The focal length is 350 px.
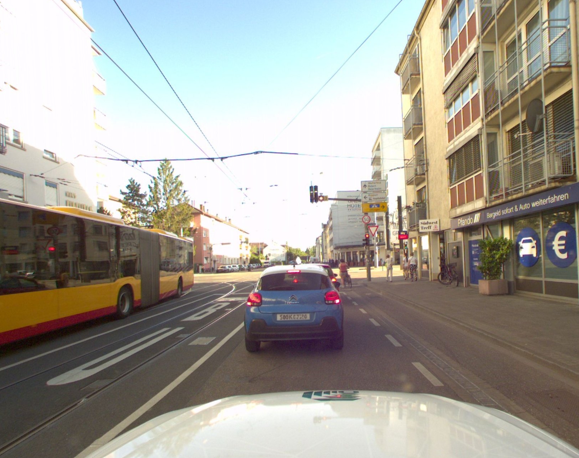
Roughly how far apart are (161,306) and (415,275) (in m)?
13.0

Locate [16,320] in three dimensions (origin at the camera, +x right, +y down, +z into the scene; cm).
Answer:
(-490, 167, 676)

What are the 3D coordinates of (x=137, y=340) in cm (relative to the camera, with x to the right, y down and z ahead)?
(-300, 224, 717)

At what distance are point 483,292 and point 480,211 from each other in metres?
2.87

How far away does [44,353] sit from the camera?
6613mm

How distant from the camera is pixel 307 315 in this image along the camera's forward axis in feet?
18.4

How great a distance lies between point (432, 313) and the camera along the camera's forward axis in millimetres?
8641

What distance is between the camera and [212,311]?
11048 mm

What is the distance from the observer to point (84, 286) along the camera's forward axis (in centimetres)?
890

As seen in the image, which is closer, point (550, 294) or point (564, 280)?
point (564, 280)

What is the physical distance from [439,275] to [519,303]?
7207 millimetres

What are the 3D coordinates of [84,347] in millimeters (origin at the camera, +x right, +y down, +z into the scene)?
(-3860, 2251, 6903)

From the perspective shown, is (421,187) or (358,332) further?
(421,187)

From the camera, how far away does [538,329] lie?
18.6 feet

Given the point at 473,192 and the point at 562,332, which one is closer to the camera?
the point at 562,332

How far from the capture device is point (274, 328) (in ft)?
18.1

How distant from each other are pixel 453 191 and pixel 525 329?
9093 millimetres

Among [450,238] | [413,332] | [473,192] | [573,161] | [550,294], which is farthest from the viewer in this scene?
[450,238]

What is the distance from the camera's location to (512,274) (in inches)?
416

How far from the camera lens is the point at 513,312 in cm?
732

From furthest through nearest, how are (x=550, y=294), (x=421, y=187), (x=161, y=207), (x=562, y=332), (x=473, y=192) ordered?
(x=161, y=207) → (x=421, y=187) → (x=473, y=192) → (x=550, y=294) → (x=562, y=332)

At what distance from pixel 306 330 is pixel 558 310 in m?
5.95

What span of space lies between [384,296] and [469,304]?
477 cm
